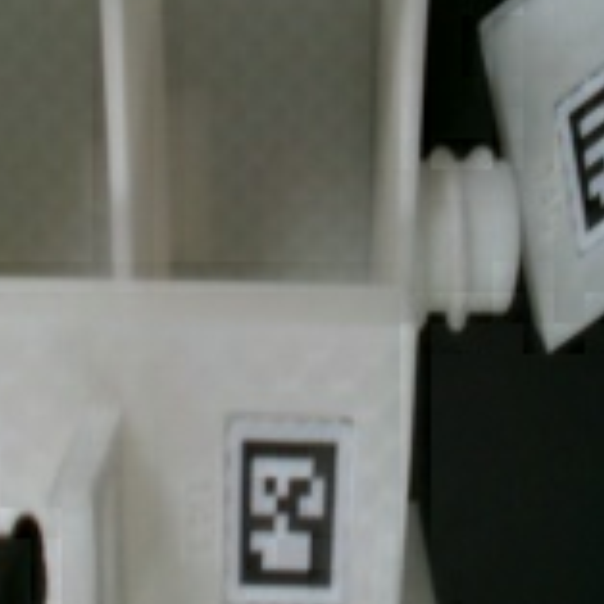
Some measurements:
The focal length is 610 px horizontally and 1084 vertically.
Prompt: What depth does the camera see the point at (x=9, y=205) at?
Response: 17.2 cm

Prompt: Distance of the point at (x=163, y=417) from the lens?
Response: 11.9 cm

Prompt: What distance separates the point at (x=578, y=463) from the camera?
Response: 19.2 cm

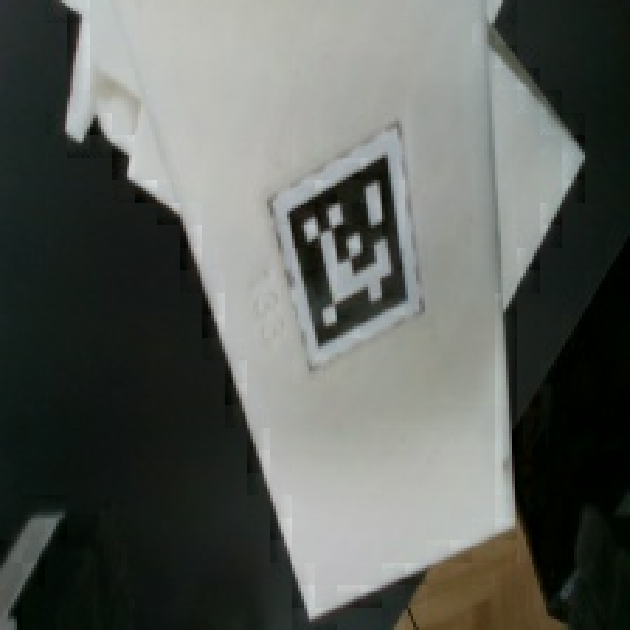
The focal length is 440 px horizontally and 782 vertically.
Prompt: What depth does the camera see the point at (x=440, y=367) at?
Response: 9.6 cm

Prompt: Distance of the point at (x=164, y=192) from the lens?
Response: 11.7 cm

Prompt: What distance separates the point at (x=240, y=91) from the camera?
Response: 7.3 cm

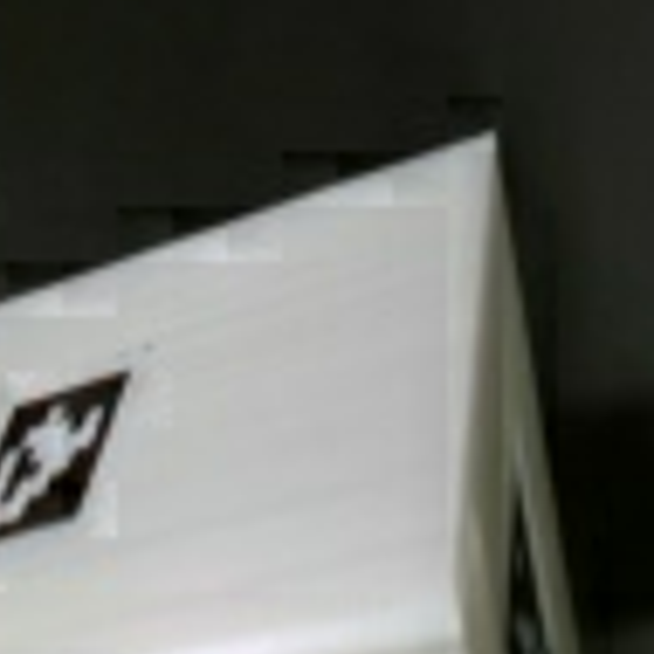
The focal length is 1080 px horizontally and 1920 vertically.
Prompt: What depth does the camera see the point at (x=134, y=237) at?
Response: 17.5 cm

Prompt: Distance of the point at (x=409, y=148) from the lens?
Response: 16.1 cm

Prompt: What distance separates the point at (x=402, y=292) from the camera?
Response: 14.3 cm

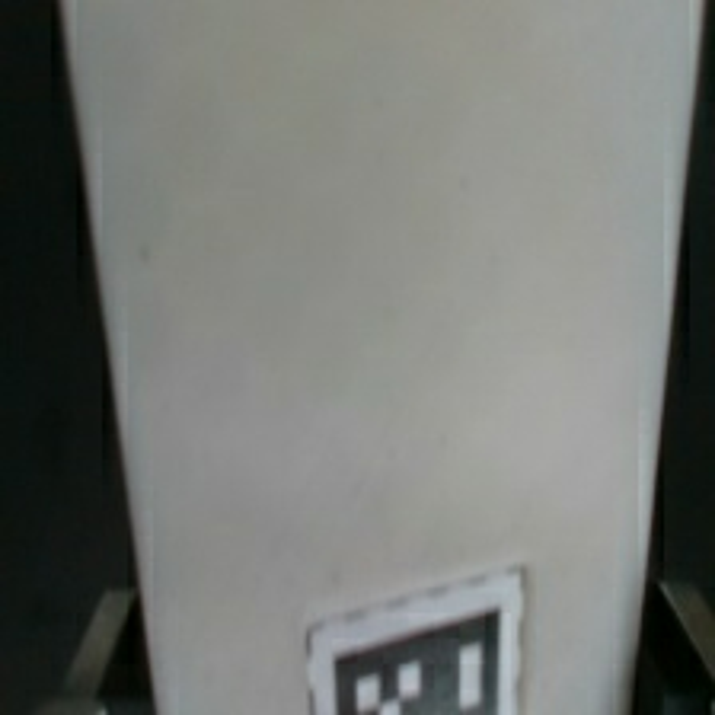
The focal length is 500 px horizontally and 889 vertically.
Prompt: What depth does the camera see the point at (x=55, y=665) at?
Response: 21.2 cm

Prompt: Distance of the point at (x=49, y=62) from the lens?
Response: 17.8 cm

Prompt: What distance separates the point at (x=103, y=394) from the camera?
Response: 20.1 cm

